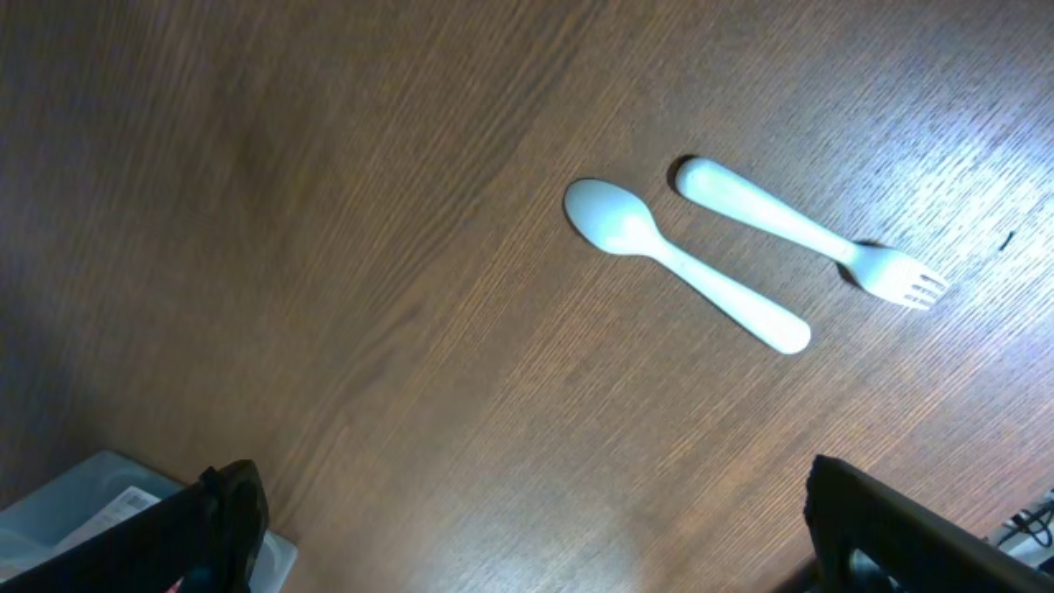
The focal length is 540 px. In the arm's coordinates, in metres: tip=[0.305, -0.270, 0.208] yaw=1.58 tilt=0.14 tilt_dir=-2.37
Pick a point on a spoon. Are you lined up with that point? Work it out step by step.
Spoon: pixel (610, 214)
Where the gripper would land: (562, 233)
Offset right in the image ≈ 0.026 m
Offset up in the image ≈ 0.013 m
Image right, in the arm's axes = (cos(yaw), sin(yaw)) = (cos(1.58), sin(1.58)) = (-0.009, 1.000)
Image up, in the arm's axes = (-sin(yaw), cos(yaw)) = (-1.000, -0.009)
Move = offset right × image right + offset up × image up = 0.026 × (-0.009, 1.000) + 0.013 × (-1.000, -0.009) = (-0.013, 0.026) m
Target = tip + move = (0.305, -0.270) + (-0.013, 0.026) = (0.292, -0.244) m
Distance to move = √((-0.013)² + 0.026²) = 0.029 m
Lined up (within 0.02 m)? 0.029 ≥ 0.02, so no
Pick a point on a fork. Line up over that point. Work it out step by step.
Fork: pixel (895, 277)
Where the gripper would land: (562, 233)
Offset right in the image ≈ 0.175 m
Offset up in the image ≈ -0.018 m
Image right, in the arm's axes = (cos(yaw), sin(yaw)) = (cos(1.58), sin(1.58)) = (-0.009, 1.000)
Image up, in the arm's axes = (-sin(yaw), cos(yaw)) = (-1.000, -0.009)
Move = offset right × image right + offset up × image up = 0.175 × (-0.009, 1.000) + (-0.018) × (-1.000, -0.009) = (0.016, 0.175) m
Target = tip + move = (0.305, -0.270) + (0.016, 0.175) = (0.321, -0.095) m
Distance to move = √(0.016² + 0.175²) = 0.176 m
Lined up already (within 0.02 m)? 0.176 ≥ 0.02, so no
